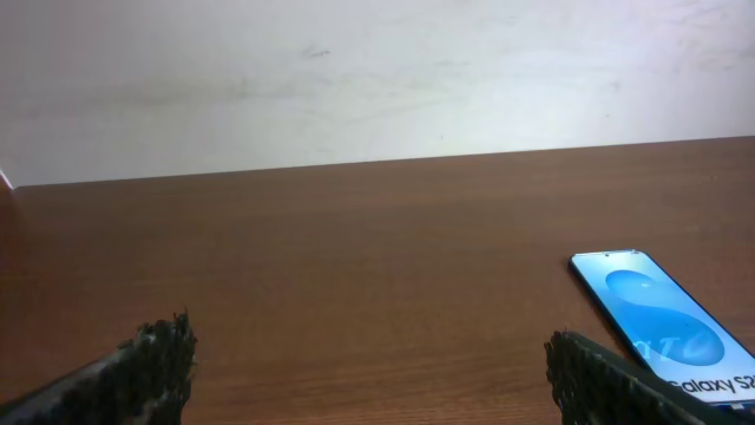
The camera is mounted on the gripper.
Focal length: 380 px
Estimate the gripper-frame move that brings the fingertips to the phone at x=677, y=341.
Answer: 22.6 cm right, 14.0 cm down, 14.3 cm forward
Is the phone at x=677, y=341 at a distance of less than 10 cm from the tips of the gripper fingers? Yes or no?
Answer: no
